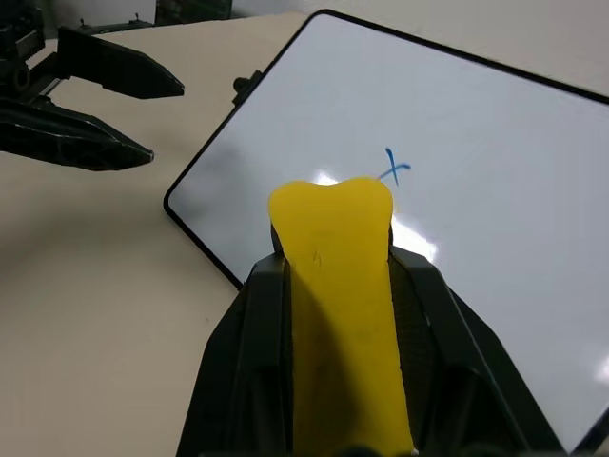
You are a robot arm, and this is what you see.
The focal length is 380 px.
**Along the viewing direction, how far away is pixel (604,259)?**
Around 16.8 centimetres

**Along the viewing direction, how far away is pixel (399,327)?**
Around 8.2 centimetres

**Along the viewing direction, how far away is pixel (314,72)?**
Around 26.8 centimetres

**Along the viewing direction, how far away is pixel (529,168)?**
Around 19.1 centimetres

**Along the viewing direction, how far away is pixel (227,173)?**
Around 27.2 centimetres

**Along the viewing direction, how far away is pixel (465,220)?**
Around 19.7 centimetres

